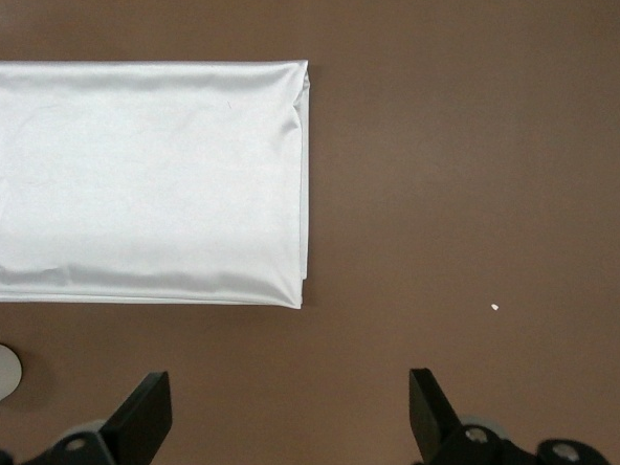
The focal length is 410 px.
**From the camera, how far is the surface at (200, 309)? (Unit: inches) Answer in JSON.**
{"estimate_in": 23.9}

**From the camera, how far is the surface at (259, 105)? (Unit: inches) Answer in JSON.**
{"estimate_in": 22.4}

**From the camera, how far is the surface at (48, 372)? (Unit: inches) Answer in JSON.**
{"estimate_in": 24.9}

**From the camera, how far is the surface at (75, 313)? (Unit: inches) Answer in JSON.**
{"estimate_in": 24.5}

**From the camera, how far is the surface at (576, 444)? (Unit: inches) Answer in JSON.**
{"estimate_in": 3.8}

**From the camera, how far is the surface at (457, 93)? (Unit: inches) Answer in JSON.**
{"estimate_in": 21.9}

**what is distance of the surface at (475, 313) to the camera
(Unit: inches) Answer in JSON.**
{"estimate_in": 22.9}

